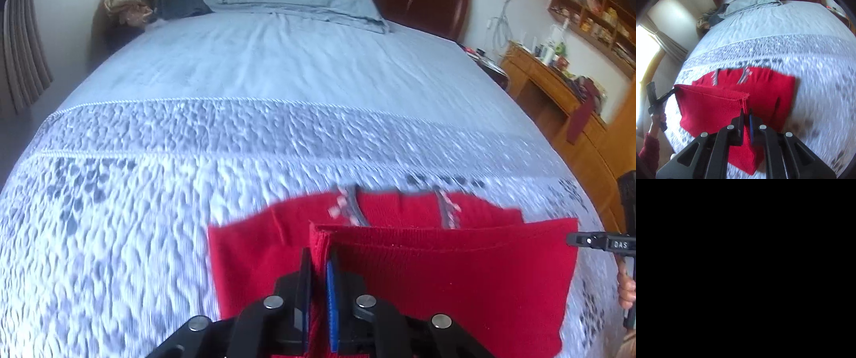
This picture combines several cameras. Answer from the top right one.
How far from the camera would you say the point at (683,137) is? 307 mm
How far from the camera would you say the point at (677,61) is? 934 mm
How far from the camera would you say the point at (760,112) is? 226 mm
How far from the camera would you say the point at (723,52) is? 466 mm
How far from the camera would you say the point at (774,74) is? 267 mm
How far from the camera would you say the point at (754,71) is? 309 mm
What is the distance between the camera and the point at (693,30)? 1147 mm
